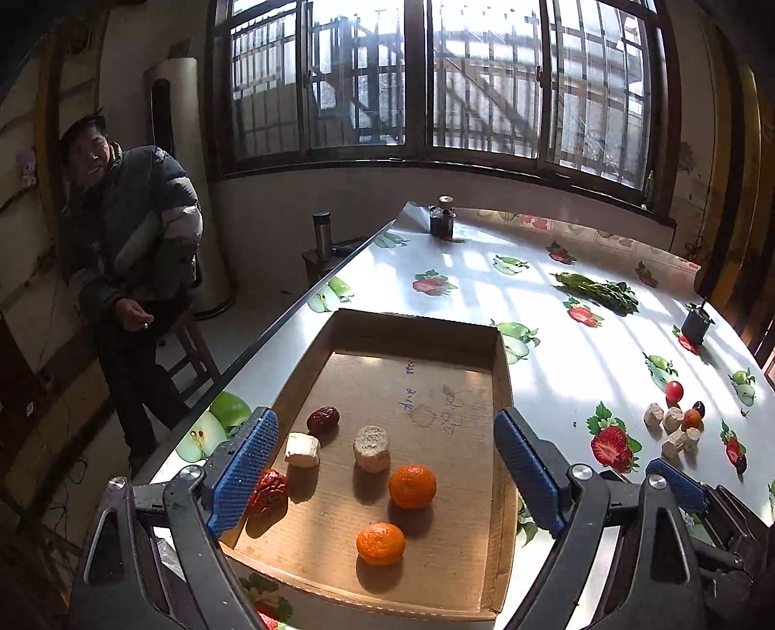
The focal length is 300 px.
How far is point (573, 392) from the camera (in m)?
0.279
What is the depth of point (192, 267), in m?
0.817
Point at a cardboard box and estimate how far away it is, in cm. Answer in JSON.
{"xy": [501, 387], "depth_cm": 27.1}
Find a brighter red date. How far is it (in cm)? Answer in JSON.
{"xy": [268, 492], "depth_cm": 18.3}
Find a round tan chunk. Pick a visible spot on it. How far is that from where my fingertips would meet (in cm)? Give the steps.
Where the fingertips would meet: pixel (385, 404), depth ≈ 13.1 cm
Round tan chunk: pixel (371, 448), depth ≈ 20.9 cm
Ahead = object depth − fingertip depth = 20.9 − 13.1 = 7.8 cm
Right of the fingertips ≈ -1.0 cm
Down from the fingertips ≈ 5.5 cm
Distance = √(ahead² + right² + down²) = √(7.8² + (-1.0)² + 5.5²) = 9.6 cm
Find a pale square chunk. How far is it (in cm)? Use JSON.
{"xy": [301, 449], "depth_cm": 20.7}
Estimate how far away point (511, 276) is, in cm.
49.7
